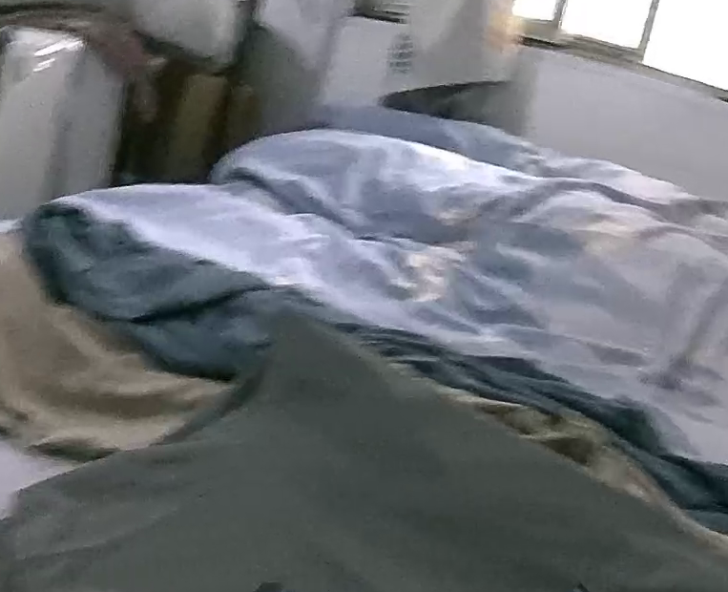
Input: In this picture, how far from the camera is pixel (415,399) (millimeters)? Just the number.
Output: 442
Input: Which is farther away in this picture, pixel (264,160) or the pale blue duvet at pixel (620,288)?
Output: pixel (264,160)
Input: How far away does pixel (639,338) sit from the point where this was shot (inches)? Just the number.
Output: 34.0
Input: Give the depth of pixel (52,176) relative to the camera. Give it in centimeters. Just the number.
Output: 127.7
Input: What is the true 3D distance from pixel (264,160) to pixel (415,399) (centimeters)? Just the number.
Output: 93.3
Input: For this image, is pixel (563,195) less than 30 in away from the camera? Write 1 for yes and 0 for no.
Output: 0
